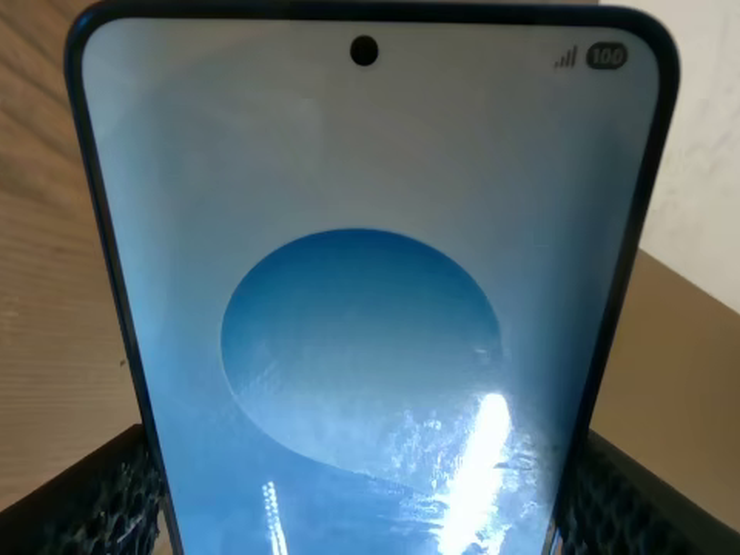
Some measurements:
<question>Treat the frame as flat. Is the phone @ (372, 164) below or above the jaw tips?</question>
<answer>above</answer>
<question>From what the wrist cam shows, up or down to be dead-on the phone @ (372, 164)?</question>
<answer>up</answer>
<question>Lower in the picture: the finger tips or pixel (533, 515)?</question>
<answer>pixel (533, 515)</answer>
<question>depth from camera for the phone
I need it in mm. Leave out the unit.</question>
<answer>67</answer>
